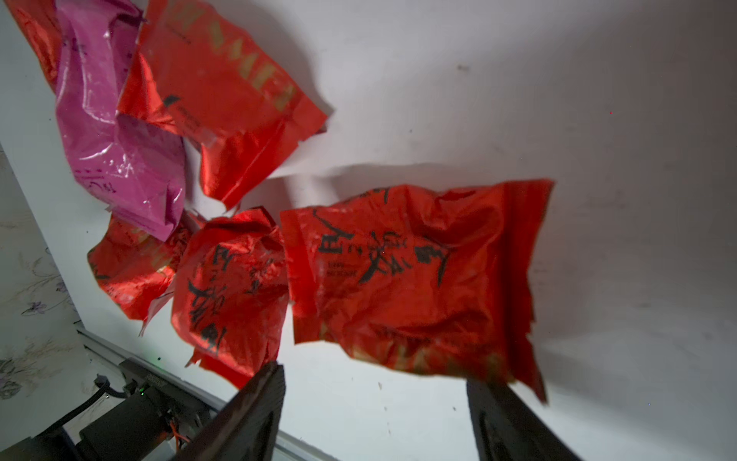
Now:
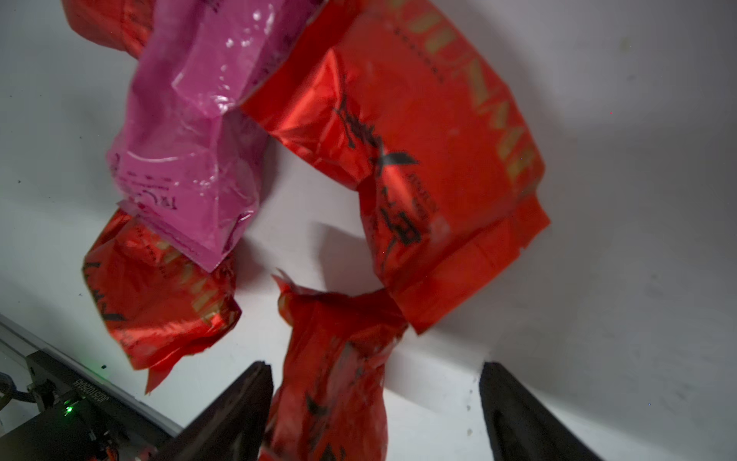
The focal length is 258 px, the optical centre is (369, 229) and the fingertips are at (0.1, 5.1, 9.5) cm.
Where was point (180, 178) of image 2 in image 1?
[106, 167]
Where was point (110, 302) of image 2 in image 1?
[100, 269]
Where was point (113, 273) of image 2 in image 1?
[103, 252]
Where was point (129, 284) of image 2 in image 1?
[114, 257]
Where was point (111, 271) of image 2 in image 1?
[102, 251]
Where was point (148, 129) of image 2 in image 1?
[76, 139]
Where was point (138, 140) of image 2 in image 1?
[71, 147]
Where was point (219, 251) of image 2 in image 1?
[163, 222]
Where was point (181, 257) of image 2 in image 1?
[148, 236]
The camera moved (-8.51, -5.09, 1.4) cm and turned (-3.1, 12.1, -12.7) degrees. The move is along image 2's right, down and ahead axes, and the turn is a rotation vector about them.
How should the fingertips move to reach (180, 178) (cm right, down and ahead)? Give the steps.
Same point in image 1: (106, 167)
Lens distortion: small
Without the rotation = (106, 167) rotated by (3.1, -12.1, 12.7) degrees = (-16, 48)
Parallax in x = -16 - 180 = -196 px
Pixels from centre = -16 - 369 = -385 px
Depth = (focal length × move right - pixels from centre × move ahead) / parallax = (258 × (-8.51) - (-385) × 1.4) / (-196) = (-2195.58 - (-539)) / (-196) = -1656.58 / (-196) = 8.5 cm
Right of the camera = (x - centre x) × depth / focal length = (180 - 369) × 8.5 / 258 = -6.2 cm
Down from the camera = (y - centre y) × depth / focal length = (178 - 229) × 8.5 / 258 = -1.7 cm
From the fingertips = (right, down, depth) - fingertips = (-6.2, -1.7, 8.5) - (0.1, 5.1, 9.5) = (-6.3, -6.8, -1.0) cm
Would the fingertips close on that exact spot? no
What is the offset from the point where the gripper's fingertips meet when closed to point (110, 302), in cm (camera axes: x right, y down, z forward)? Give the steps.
Same point in image 1: (100, 269)
Lens distortion: small
Without the rotation = (100, 269) rotated by (3.1, -12.1, 12.7) degrees = (-50, 179)
Parallax in x = -50 - 110 = -160 px
Pixels from centre = -50 - 369 = -419 px
Depth = (focal length × move right - pixels from centre × move ahead) / parallax = (258 × (-8.51) - (-419) × 1.4) / (-160) = (-2195.58 - (-586.6)) / (-160) = -1608.98 / (-160) = 10.1 cm
Right of the camera ≈ -10.2 cm
Down from the camera ≈ 2.7 cm
From the fingertips = (right, down, depth) - fingertips = (-10.2, 2.7, 10.1) - (0.1, 5.1, 9.5) = (-10.3, -2.4, 0.6) cm
Would the fingertips close on that exact spot? no
